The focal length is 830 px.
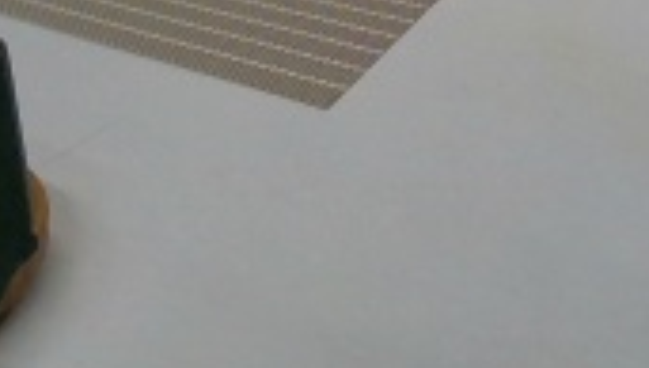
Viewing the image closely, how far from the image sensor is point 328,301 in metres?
0.185

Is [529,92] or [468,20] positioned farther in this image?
[468,20]

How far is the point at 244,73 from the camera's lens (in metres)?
0.257

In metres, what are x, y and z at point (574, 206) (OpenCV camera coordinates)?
(0.063, 0.005, 0.206)

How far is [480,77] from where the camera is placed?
0.252 metres

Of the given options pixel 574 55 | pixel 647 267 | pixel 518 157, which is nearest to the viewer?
pixel 647 267

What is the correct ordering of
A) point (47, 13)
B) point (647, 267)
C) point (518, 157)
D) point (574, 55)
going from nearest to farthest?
point (647, 267), point (518, 157), point (574, 55), point (47, 13)

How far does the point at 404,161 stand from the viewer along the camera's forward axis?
222 mm

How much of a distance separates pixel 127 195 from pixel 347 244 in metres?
0.060

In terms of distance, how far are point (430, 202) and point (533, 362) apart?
5.2cm

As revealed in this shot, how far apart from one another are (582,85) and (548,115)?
0.021m

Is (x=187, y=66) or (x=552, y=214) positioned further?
(x=187, y=66)

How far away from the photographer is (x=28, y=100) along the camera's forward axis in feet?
0.826

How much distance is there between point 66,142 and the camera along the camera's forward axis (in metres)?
0.234

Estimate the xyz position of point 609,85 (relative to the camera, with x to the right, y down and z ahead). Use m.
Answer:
(0.087, -0.030, 0.246)

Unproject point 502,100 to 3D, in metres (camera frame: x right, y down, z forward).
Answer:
(0.053, -0.025, 0.242)

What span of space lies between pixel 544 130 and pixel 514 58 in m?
0.038

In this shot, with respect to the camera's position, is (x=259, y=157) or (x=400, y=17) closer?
(x=259, y=157)

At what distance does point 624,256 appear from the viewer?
193 millimetres

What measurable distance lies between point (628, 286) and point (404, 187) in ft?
0.195

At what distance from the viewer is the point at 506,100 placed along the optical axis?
242 mm

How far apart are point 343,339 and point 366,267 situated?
2.1 cm

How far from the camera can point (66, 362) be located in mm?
176
